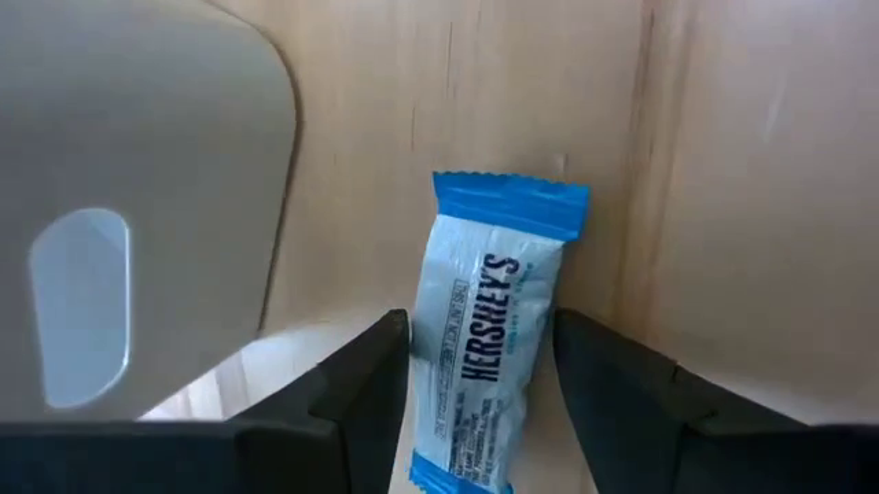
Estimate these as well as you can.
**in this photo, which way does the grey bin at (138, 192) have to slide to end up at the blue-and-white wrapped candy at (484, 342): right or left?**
Right.

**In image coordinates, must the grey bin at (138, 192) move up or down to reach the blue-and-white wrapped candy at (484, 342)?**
Down.

